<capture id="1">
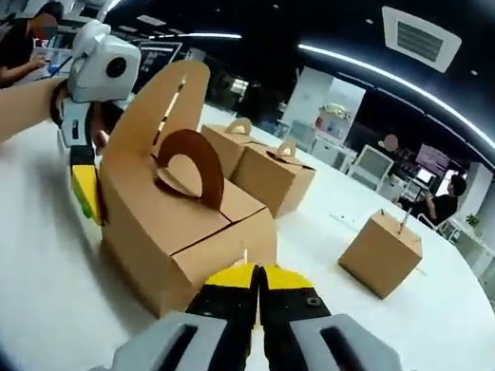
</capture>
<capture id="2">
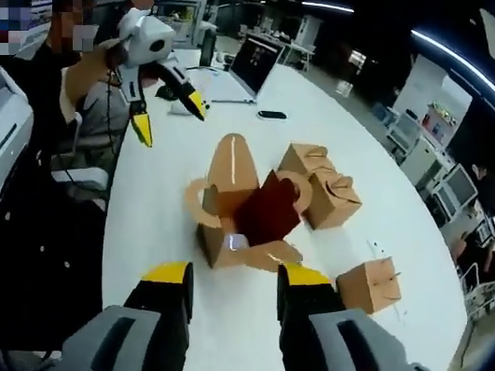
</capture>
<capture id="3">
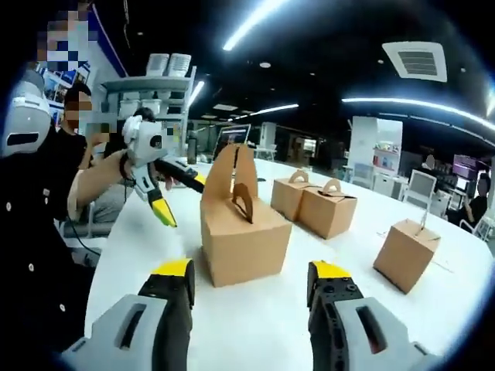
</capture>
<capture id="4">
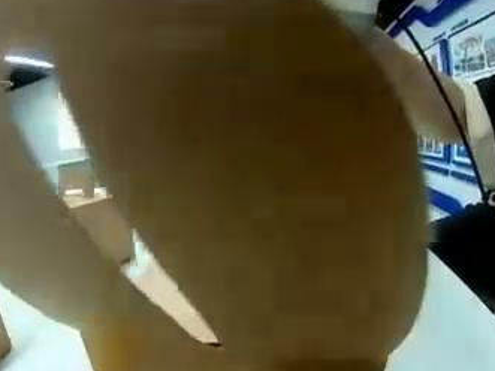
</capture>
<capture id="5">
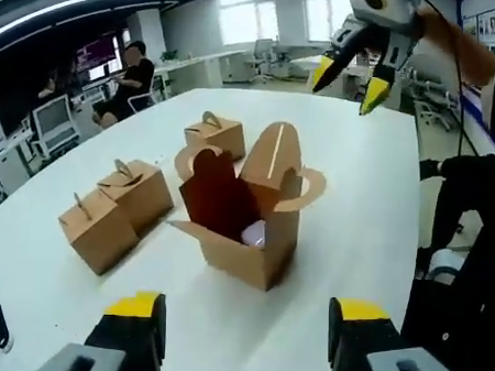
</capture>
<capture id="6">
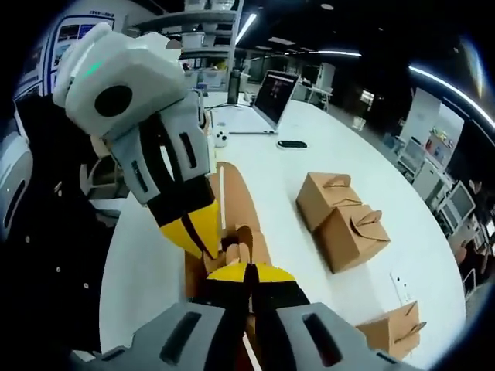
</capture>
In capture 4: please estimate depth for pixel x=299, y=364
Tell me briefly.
73 mm, roughly.

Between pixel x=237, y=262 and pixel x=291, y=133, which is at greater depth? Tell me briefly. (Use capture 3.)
Pixel x=291, y=133 is deeper.

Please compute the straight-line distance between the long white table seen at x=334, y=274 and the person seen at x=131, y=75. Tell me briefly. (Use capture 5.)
It's about 2573 mm.

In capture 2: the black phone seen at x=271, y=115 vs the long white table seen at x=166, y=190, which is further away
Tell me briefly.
The black phone is farther.

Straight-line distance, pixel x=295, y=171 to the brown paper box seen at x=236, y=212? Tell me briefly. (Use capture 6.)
roughly 318 mm

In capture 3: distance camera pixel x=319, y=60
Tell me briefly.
The camera is 2118 mm from pixel x=319, y=60.

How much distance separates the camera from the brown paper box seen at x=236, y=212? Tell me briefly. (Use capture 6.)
189 mm, roughly.

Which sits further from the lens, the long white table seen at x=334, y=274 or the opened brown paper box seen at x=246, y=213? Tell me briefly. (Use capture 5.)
The opened brown paper box is more distant.

